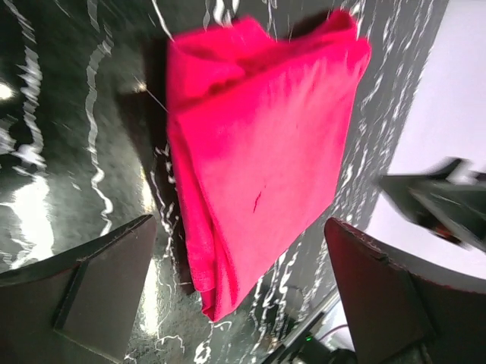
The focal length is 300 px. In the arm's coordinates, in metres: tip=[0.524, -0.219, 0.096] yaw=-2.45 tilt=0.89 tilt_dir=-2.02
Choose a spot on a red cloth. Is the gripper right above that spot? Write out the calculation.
Red cloth: pixel (260, 105)
Going straight down, the gripper lands at: (148, 171)
Gap right in the picture ≈ 0.069 m
Gap up in the picture ≈ 0.036 m
Picture right, in the arm's axes = (cos(yaw), sin(yaw)) = (cos(-2.45), sin(-2.45)) = (-0.770, -0.638)
Picture up, in the arm's axes = (-sin(yaw), cos(yaw)) = (0.638, -0.770)
Move = gap right · picture right + gap up · picture up = 0.069 · (-0.770, -0.638) + 0.036 · (0.638, -0.770) = (-0.030, -0.072) m
New position = tip + move = (0.524, -0.219) + (-0.030, -0.072) = (0.494, -0.291) m
Length of the move = √((-0.030)² + (-0.072)²) = 0.078 m
Lined up (within 0.02 m)? 0.078 ≥ 0.02, so no
